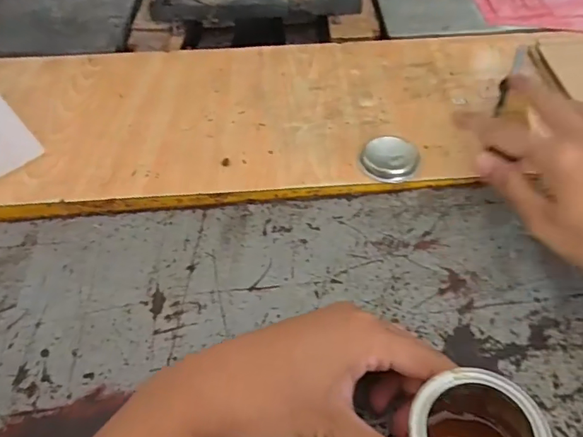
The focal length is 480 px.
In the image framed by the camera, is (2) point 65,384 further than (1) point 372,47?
No

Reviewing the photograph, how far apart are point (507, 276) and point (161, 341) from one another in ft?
0.744

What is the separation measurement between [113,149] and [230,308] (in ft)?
0.622

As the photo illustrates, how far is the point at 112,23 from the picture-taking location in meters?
0.572

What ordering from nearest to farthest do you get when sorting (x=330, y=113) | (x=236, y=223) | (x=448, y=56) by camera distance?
(x=236, y=223) < (x=330, y=113) < (x=448, y=56)

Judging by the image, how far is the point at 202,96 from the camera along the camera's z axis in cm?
45.9

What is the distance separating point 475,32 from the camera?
0.508m

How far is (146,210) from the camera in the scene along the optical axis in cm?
38.1

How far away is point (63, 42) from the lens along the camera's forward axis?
544mm

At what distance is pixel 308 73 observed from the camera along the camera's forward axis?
476 mm

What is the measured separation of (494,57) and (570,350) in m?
0.316

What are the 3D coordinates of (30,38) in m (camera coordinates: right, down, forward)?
(-0.285, -0.198, 0.548)

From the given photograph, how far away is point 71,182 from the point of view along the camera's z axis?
0.394 metres

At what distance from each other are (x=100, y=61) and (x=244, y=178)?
247 millimetres

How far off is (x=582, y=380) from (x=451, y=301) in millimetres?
83

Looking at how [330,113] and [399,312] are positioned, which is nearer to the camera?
[399,312]

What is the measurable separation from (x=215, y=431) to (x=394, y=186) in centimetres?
22.7

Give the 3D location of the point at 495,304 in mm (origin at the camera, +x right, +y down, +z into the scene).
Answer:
(130, 55, 300)

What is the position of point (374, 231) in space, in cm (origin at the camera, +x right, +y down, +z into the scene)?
(6.1, 0.9, 34.6)

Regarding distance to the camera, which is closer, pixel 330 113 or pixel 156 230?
pixel 156 230

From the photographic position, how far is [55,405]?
288 millimetres

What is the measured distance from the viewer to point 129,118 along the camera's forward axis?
449 millimetres

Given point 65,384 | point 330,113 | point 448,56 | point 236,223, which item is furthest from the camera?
point 448,56
